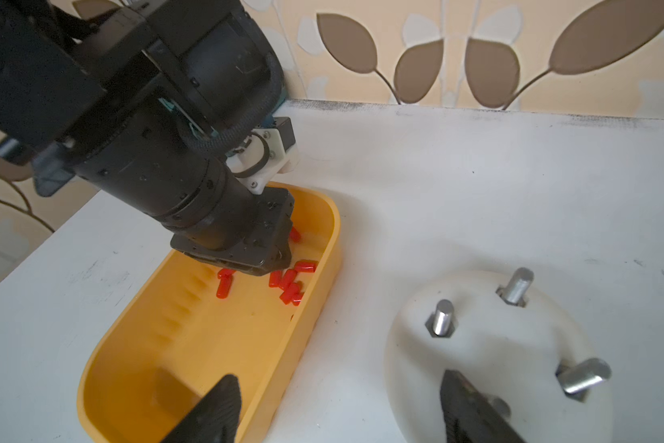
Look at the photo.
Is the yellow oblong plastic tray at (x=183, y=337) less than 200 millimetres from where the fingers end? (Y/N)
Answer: N.
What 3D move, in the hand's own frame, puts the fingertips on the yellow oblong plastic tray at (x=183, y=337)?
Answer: Left by 171 millimetres / down by 140 millimetres / forward by 157 millimetres.
